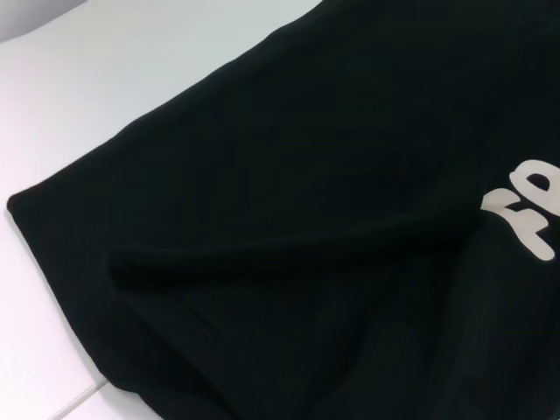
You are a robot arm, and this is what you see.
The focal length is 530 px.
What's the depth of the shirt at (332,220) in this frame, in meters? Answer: Roughly 0.313 meters.
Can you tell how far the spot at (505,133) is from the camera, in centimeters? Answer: Maybe 33.0 centimeters.
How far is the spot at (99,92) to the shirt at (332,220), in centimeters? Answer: I get 30.1 centimeters.
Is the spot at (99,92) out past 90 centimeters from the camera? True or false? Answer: False.
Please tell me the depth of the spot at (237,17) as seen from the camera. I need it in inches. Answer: It's about 21.1 inches away.
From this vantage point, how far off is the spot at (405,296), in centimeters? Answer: Approximately 27.0 centimeters.
